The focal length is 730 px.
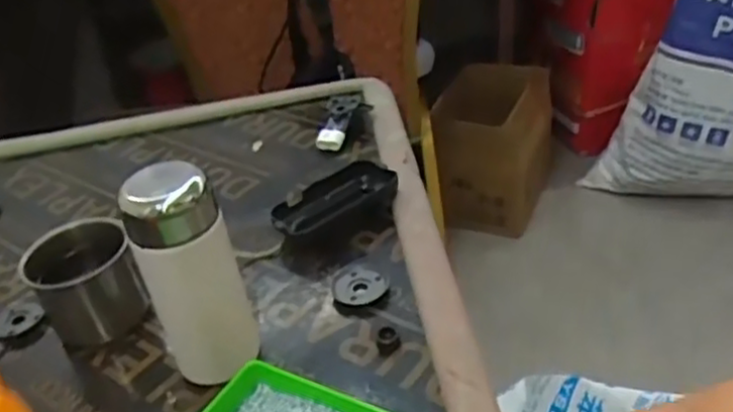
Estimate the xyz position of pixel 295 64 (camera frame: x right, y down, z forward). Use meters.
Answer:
(-0.115, -0.229, 1.183)

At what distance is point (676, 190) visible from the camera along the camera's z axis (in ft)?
6.449

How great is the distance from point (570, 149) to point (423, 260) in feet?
5.908

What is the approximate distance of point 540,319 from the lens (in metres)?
1.746

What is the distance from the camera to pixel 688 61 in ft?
5.875

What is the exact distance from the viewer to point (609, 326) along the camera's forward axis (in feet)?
5.646

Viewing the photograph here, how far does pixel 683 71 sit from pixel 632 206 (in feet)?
1.236

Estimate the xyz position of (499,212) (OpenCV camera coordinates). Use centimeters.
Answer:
(33.9, 1.7, 187.5)

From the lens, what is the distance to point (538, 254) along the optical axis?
182.5 cm

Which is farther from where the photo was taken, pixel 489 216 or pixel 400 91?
pixel 489 216

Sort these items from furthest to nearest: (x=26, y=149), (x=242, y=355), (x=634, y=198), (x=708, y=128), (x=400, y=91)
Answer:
1. (x=634, y=198)
2. (x=708, y=128)
3. (x=400, y=91)
4. (x=26, y=149)
5. (x=242, y=355)

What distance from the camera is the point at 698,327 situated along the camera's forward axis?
1.683m

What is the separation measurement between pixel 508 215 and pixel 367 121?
3.939ft

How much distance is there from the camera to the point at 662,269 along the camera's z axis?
181.4cm

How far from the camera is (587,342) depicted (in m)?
1.703

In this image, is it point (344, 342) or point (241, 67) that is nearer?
point (344, 342)

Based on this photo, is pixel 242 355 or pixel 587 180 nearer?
pixel 242 355

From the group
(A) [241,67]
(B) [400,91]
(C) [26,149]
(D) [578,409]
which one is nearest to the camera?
(C) [26,149]

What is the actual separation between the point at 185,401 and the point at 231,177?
0.893 ft

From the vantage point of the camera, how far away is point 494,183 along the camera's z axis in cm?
179.8

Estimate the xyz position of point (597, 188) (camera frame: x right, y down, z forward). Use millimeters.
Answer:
(641, -49, 2040)

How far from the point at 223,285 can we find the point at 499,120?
1.343 metres

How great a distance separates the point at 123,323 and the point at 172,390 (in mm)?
79
